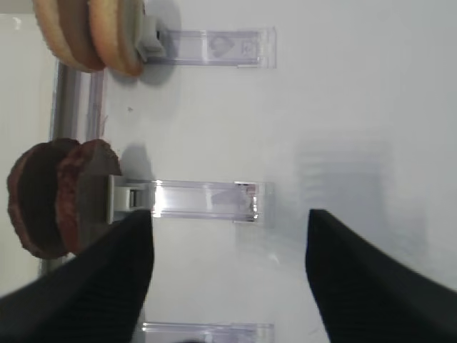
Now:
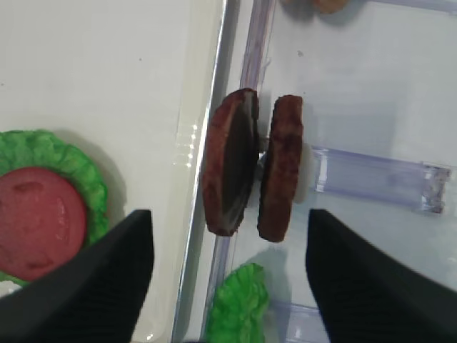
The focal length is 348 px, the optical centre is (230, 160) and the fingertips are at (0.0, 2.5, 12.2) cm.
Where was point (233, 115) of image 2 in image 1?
[28, 157]
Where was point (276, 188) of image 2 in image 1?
[60, 207]
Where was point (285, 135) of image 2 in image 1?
[63, 166]
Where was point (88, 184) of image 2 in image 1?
out of view
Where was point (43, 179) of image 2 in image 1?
out of view
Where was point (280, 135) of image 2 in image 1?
[61, 167]
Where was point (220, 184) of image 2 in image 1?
[18, 210]
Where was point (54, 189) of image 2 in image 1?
out of view
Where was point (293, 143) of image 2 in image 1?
[68, 171]
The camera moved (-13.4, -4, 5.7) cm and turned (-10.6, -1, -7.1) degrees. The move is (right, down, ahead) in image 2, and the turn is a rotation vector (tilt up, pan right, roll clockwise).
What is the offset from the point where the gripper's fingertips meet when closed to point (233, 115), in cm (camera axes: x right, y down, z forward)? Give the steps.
Same point in image 1: (28, 157)
Lens distortion: small
Corrected for the turn = (28, 157) rotated by (10.6, 1, 7.1) degrees = (37, 67)
Parallax in x = 37 - 233 = -196 px
Pixels from centre = 37 - 230 = -193 px
Depth = (focal length * move right - pixels from centre * move ahead) / parallax = (348 * (-13.4) - (-193) * 5.7) / (-196) = (-4663.2 - (-1100.1)) / (-196) = -3563.1 / (-196) = 18.2 cm
Right of the camera = (x - centre x) * depth / focal length = (233 - 230) * 18.2 / 348 = 0.2 cm
Down from the camera = (y - centre y) * depth / focal length = (115 - 160) * 18.2 / 348 = -2.4 cm
Offset = (right, down, depth) - fingertips = (0.2, -2.4, 18.2) - (0.0, 2.5, 12.2) = (0.2, -4.9, 6.0) cm
Between the fingers? no
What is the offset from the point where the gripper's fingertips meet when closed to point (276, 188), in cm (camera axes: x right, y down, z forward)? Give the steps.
Same point in image 1: (60, 207)
Lens distortion: small
Corrected for the turn = (60, 207) rotated by (10.6, 1, 7.1) degrees = (67, 122)
Parallax in x = 67 - 276 = -209 px
Pixels from centre = 67 - 230 = -163 px
Depth = (focal length * move right - pixels from centre * move ahead) / parallax = (348 * (-13.4) - (-163) * 5.7) / (-209) = (-4663.2 - (-929.1)) / (-209) = -3734.1 / (-209) = 17.9 cm
Right of the camera = (x - centre x) * depth / focal length = (276 - 230) * 17.9 / 348 = 2.4 cm
Down from the camera = (y - centre y) * depth / focal length = (188 - 160) * 17.9 / 348 = 1.4 cm
Offset = (right, down, depth) - fingertips = (2.4, 1.4, 17.9) - (0.0, 2.5, 12.2) = (2.4, -1.1, 5.7) cm
Between the fingers? no
